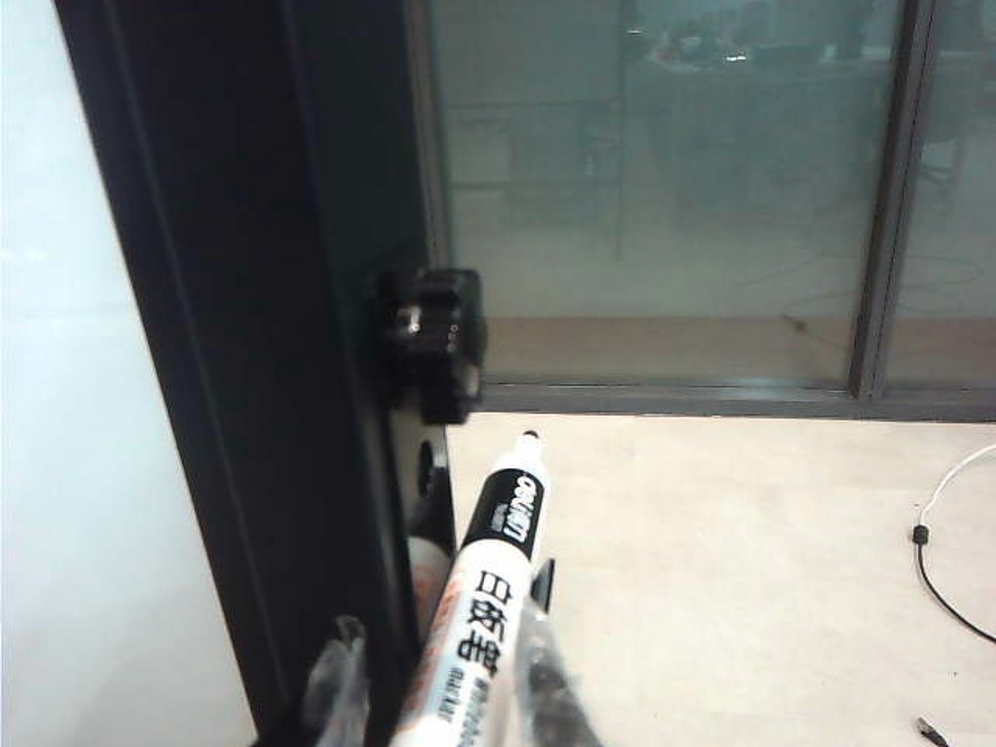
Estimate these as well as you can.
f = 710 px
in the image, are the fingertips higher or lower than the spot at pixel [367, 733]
higher
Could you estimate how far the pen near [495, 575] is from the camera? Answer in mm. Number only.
122
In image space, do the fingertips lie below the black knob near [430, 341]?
yes
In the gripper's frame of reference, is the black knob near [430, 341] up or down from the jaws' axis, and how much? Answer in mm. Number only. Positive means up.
37
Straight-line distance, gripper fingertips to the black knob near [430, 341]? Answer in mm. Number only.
41
